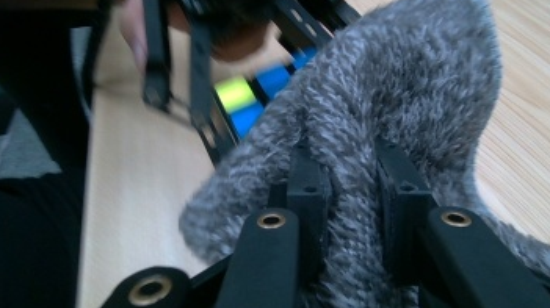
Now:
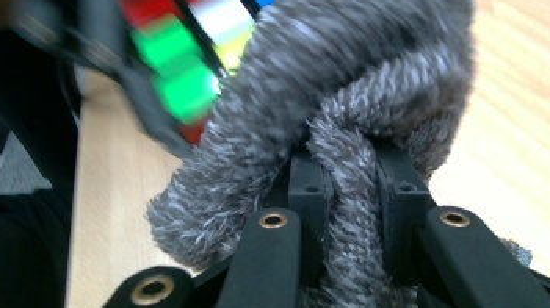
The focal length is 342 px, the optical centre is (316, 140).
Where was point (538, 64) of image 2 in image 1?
[533, 73]
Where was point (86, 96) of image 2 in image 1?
[100, 83]
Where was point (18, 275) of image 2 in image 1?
[34, 253]
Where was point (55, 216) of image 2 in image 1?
[67, 199]
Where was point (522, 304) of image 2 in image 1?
on the gripper
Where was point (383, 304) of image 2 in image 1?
moved
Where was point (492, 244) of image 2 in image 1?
on the gripper
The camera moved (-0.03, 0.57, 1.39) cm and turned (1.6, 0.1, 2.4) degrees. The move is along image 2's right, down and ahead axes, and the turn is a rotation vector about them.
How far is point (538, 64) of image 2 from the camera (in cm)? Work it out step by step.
Match in image 1: (533, 73)
Lens distortion: small
Corrected for the turn = (533, 73) rotated by (-1.6, -0.1, -2.4) degrees = (528, 74)
Parallax in x = 528 - 538 = -10 px
Pixels from centre = 528 - 316 = 212 px
Depth = (focal length * move right - pixels from centre * move ahead) / parallax = (342 * (-0.03) - 212 * 1.39) / (-10) = (-10.26 - 294.68) / (-10) = -304.94 / (-10) = 30.5 cm
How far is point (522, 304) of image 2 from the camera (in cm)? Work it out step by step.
Match in image 1: it moves with the camera, so can't triangulate
Depth ≈ 4.9 cm
